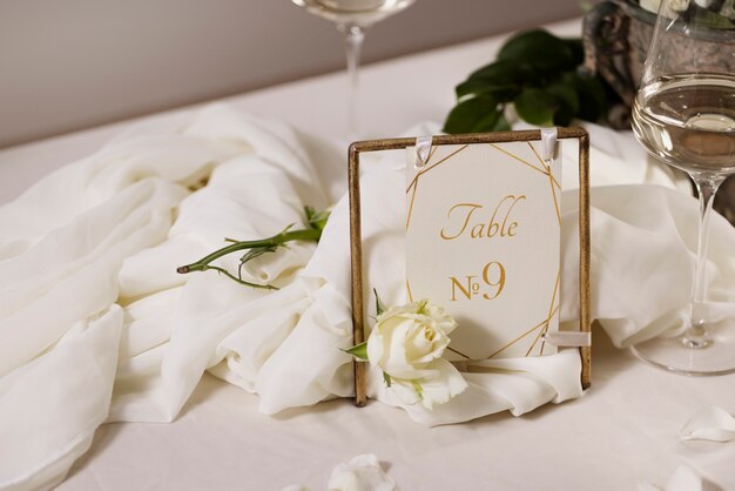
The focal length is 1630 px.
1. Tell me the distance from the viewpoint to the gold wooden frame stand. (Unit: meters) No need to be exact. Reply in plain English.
Maybe 0.97 metres.
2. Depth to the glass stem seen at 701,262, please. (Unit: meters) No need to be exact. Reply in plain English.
I'd estimate 1.01 metres.
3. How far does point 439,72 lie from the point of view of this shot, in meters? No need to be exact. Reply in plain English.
The camera is 1.45 metres from point 439,72.
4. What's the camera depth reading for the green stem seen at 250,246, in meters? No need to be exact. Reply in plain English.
That's 1.03 metres.
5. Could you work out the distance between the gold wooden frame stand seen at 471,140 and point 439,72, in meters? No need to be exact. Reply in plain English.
Just about 0.49 metres.
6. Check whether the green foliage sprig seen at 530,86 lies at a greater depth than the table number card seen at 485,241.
yes
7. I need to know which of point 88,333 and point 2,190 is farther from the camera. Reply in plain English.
Point 2,190 lies farther out.
